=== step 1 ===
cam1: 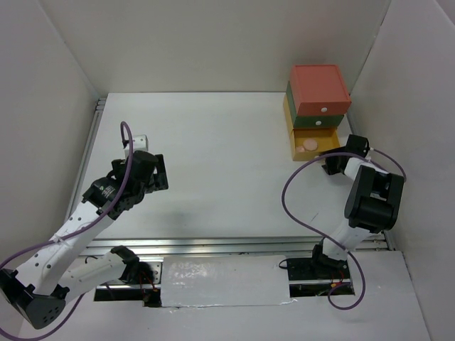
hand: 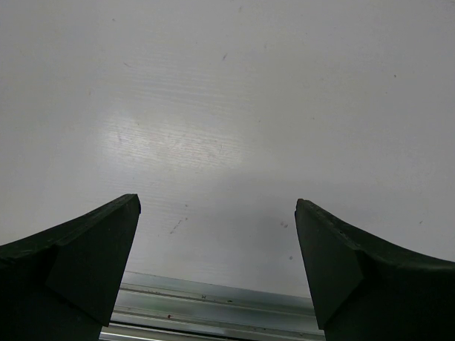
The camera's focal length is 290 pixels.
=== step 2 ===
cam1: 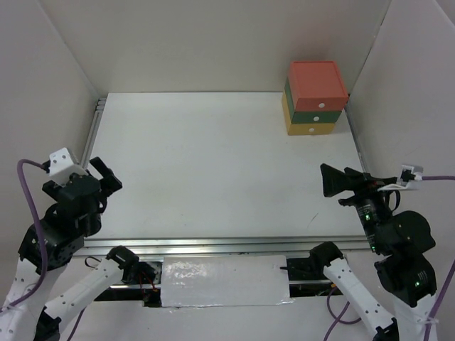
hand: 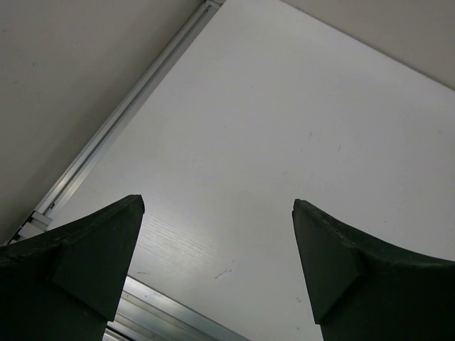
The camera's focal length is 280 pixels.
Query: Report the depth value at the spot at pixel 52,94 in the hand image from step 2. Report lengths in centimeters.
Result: Maybe 39.2cm.
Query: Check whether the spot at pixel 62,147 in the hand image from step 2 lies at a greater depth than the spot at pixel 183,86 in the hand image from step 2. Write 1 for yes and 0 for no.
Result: 0
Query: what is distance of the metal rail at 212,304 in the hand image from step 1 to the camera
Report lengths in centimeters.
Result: Approximately 35.8cm.
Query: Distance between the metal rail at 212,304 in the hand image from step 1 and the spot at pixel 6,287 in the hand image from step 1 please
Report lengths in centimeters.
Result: The distance is about 33.0cm.
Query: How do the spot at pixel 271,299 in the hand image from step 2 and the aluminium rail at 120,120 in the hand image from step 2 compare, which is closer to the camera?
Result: The spot at pixel 271,299 in the hand image from step 2 is in front.
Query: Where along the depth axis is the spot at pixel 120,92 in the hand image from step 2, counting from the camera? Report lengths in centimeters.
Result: Roughly 54.3cm from the viewpoint.
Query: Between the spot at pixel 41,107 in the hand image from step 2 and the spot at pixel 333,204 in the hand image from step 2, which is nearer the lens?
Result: The spot at pixel 41,107 in the hand image from step 2 is in front.
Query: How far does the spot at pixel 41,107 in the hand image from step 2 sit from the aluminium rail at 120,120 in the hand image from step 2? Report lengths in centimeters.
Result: About 14.5cm.
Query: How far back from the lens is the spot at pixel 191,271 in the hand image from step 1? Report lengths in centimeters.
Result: 34.4cm, roughly.
